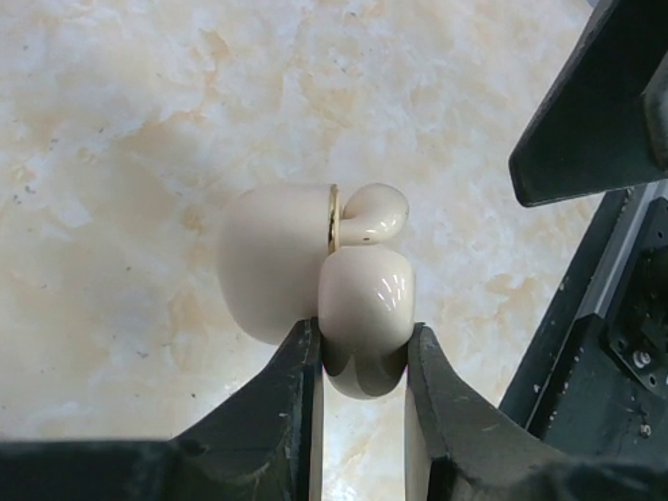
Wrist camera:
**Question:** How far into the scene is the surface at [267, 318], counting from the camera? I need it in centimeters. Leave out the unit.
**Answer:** 14.3

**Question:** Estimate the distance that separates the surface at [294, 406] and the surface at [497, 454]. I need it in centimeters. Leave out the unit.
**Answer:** 3.4

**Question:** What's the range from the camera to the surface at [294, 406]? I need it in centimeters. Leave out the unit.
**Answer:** 9.2

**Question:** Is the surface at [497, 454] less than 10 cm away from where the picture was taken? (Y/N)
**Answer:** Y

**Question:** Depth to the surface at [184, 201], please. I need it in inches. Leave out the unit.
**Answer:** 11.9

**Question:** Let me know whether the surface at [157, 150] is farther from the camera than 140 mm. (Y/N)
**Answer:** Y

